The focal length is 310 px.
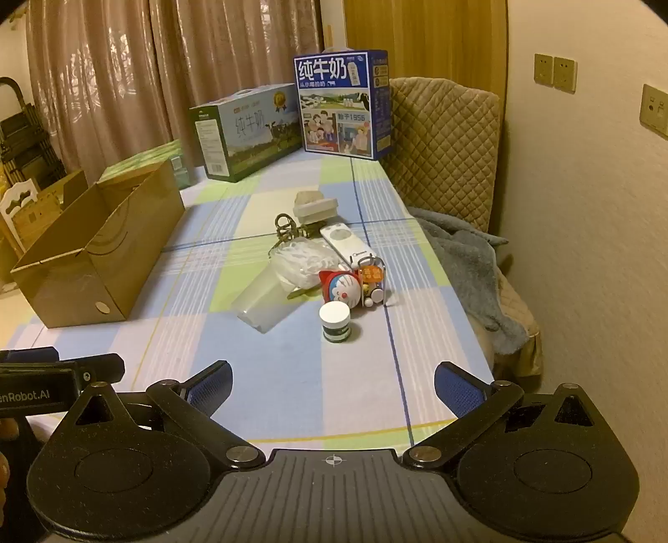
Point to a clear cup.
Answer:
(261,303)

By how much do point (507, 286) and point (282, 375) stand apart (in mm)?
761

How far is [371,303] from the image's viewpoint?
1.159 feet

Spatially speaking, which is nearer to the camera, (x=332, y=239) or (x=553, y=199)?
(x=332, y=239)

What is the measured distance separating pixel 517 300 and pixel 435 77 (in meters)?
0.682

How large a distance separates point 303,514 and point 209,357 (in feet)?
1.046

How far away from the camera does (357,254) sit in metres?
0.417

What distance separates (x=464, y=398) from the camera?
101 mm

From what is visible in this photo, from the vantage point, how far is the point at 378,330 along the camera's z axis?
33.6 cm

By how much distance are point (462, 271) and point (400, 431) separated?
629 millimetres

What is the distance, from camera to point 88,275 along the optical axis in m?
0.321

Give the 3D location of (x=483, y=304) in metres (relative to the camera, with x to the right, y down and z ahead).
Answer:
(0.381, 0.039, 0.733)

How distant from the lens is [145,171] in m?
0.542

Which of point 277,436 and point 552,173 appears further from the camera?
point 552,173

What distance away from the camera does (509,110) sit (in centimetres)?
75.5

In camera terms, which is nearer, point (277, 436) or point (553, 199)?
point (277, 436)

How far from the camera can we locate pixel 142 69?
1.153 metres

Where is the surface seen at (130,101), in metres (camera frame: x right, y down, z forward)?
(-1.153, -1.061, 1.248)
